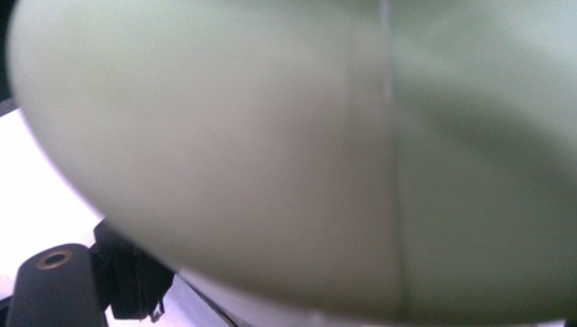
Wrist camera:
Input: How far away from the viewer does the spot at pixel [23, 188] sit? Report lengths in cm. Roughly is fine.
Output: About 30 centimetres.
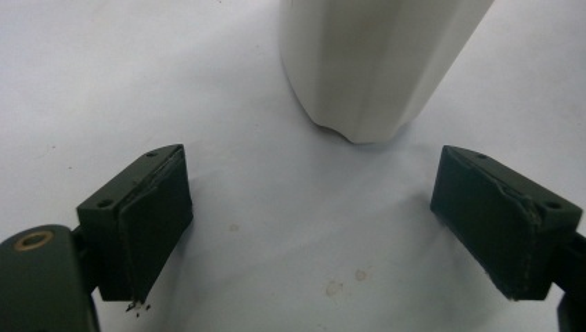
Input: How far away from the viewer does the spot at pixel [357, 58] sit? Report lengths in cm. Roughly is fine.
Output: About 8 centimetres.
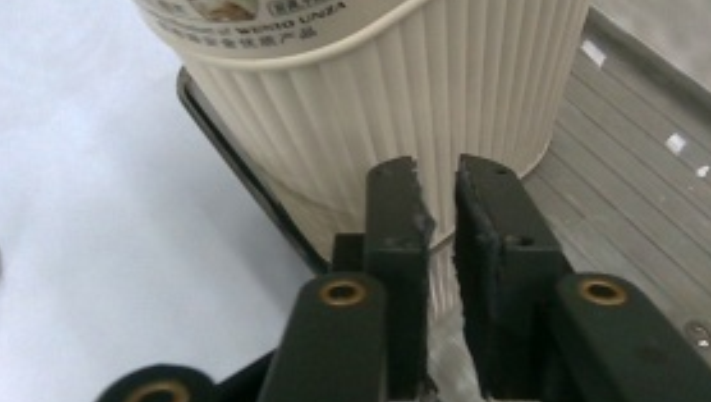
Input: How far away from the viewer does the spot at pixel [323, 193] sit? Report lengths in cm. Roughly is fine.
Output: About 11 centimetres.
